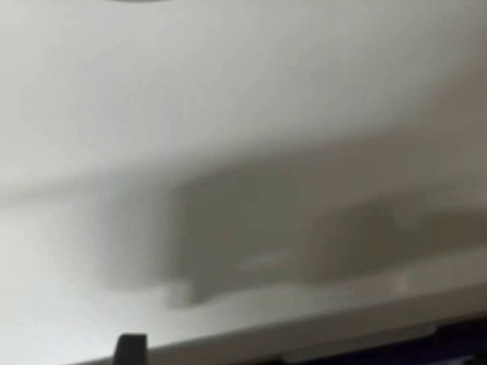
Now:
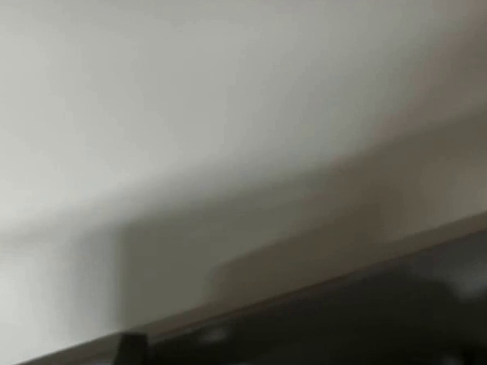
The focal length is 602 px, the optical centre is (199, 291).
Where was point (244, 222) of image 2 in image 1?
[205, 302]
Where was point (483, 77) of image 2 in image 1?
[411, 207]
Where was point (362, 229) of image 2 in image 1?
[302, 318]
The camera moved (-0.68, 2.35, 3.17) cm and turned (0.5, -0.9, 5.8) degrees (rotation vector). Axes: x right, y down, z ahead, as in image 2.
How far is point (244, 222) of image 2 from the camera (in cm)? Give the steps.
Same point in image 1: (205, 302)
Lens distortion: small
Without the rotation = (205, 302) rotated by (-0.5, 0.9, -5.8) degrees = (216, 306)
Parallax in y = 306 - 222 = 84 px
Pixels from centre = 306 - 291 = 15 px
Depth = (focal length × move down - pixels from centre × move ahead) / parallax = (602 × 2.35 - 15 × 3.17) / 84 = (1414.7 - 47.55) / 84 = 1367.15 / 84 = 16.3 cm
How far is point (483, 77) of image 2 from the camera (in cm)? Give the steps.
Same point in image 1: (411, 207)
Lens distortion: small
Without the rotation = (411, 207) rotated by (-0.5, 0.9, -5.8) degrees = (412, 190)
Parallax in y = 190 - 77 = 113 px
Pixels from centre = 190 - 291 = -101 px
Depth = (focal length × move down - pixels from centre × move ahead) / parallax = (602 × 2.35 - (-101) × 3.17) / 113 = (1414.7 - (-320.17)) / 113 = 1734.87 / 113 = 15.4 cm
